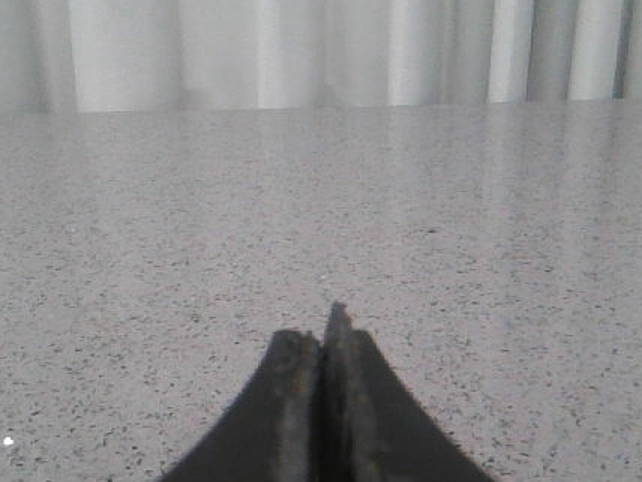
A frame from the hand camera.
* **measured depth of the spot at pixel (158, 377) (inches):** 11.6
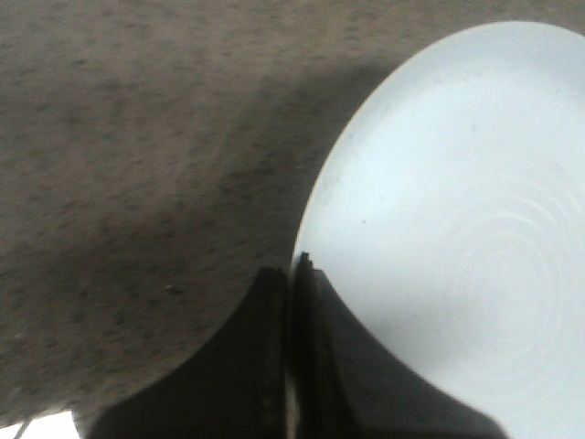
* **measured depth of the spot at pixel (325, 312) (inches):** 3.6
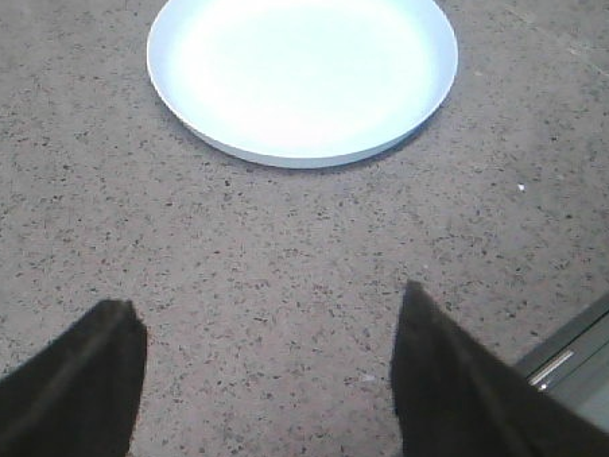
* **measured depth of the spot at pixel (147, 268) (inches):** 12.6
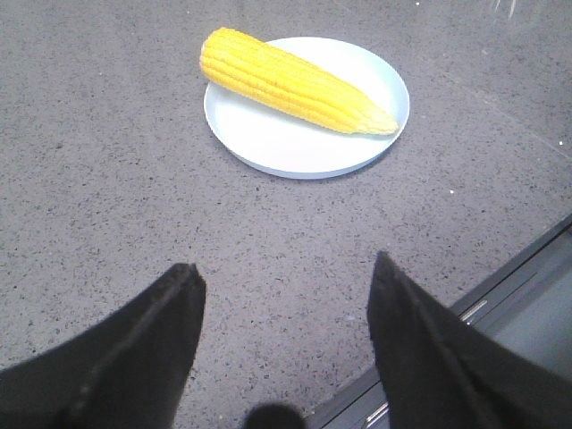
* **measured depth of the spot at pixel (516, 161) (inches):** 14.4
